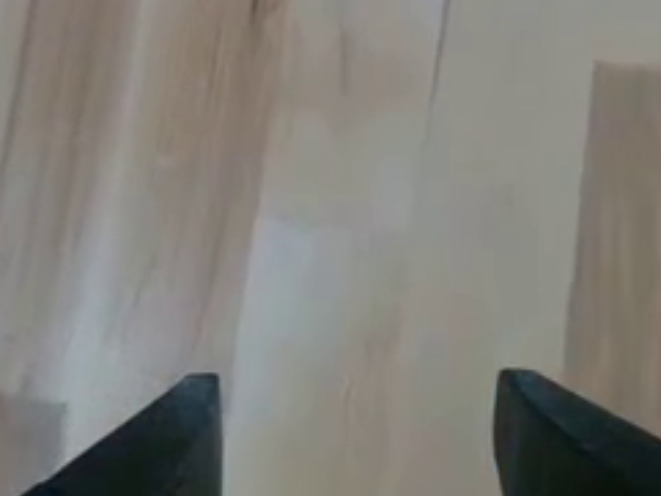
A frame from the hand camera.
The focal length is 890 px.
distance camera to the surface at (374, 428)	239 millimeters.
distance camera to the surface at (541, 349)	241 millimeters.
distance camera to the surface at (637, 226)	245 millimeters.
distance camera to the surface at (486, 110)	252 millimeters.
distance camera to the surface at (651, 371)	239 millimeters.
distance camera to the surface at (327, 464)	238 millimeters.
